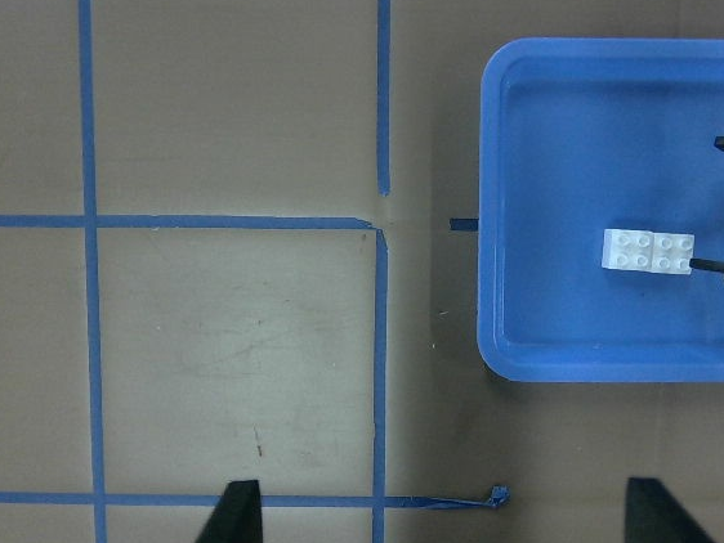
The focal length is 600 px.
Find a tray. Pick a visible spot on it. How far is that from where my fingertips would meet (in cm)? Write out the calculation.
Where the fingertips would meet: pixel (446, 485), depth ≈ 16.0 cm
Tray: pixel (598, 128), depth ≈ 48.8 cm
Ahead = object depth − fingertip depth = 48.8 − 16.0 = 32.8 cm
Right of the fingertips ≈ 14.9 cm
Down from the fingertips ≈ -17.5 cm
Total distance = √(ahead² + right² + down²) = √(32.8² + 14.9² + (-17.5)²) = 40.1 cm
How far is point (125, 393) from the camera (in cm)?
50.8
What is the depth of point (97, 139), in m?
0.49
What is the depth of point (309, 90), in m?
0.49
